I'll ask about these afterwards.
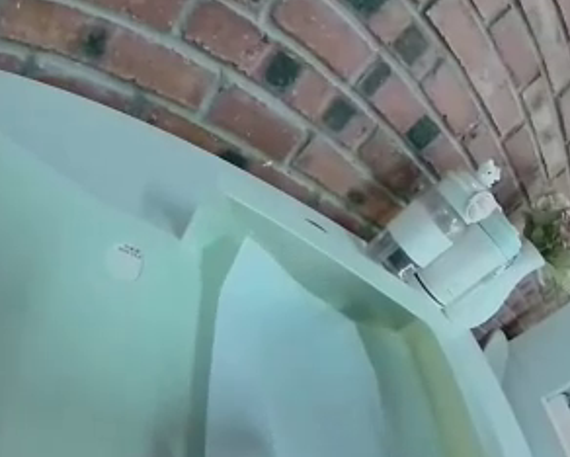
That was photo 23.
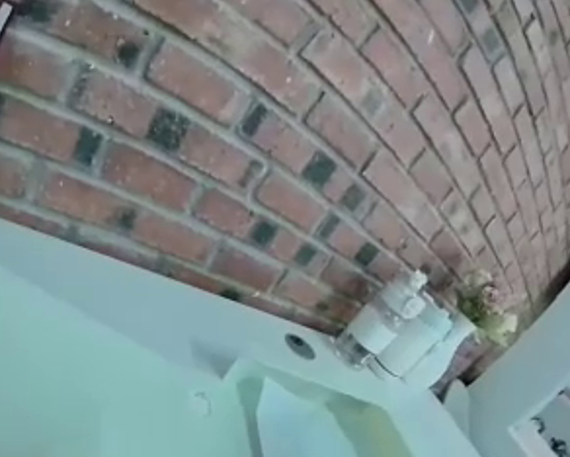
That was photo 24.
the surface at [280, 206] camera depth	16.4 inches
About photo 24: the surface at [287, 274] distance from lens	18.5 inches
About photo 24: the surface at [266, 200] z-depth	16.0 inches
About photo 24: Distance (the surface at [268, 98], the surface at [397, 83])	7.1 inches
